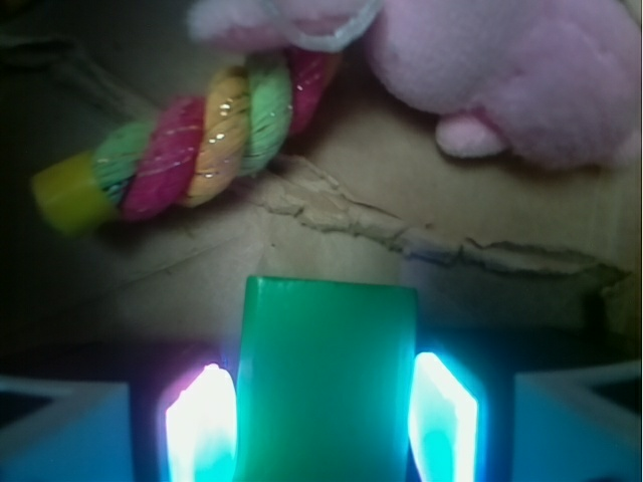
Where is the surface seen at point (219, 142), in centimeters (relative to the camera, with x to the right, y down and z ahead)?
(-1.6, -2.0, 6.2)

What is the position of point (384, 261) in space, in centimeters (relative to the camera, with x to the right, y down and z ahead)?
(2.0, 0.4, 8.3)

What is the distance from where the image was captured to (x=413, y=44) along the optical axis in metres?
0.064

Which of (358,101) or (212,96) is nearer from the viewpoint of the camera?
(212,96)

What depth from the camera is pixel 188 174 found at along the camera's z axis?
63 mm

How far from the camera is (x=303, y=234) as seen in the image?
0.273ft

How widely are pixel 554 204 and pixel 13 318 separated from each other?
150mm

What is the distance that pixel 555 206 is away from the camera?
95 millimetres

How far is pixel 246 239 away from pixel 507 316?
7.2cm

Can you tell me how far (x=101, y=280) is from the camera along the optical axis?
0.255ft

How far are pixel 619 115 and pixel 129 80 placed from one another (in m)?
0.122

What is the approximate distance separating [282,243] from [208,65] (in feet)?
0.183

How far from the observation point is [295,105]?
70 millimetres

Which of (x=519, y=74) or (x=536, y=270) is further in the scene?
(x=536, y=270)

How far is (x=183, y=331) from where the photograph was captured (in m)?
0.079

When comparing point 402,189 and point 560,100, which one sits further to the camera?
point 402,189

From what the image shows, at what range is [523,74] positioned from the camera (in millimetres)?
64
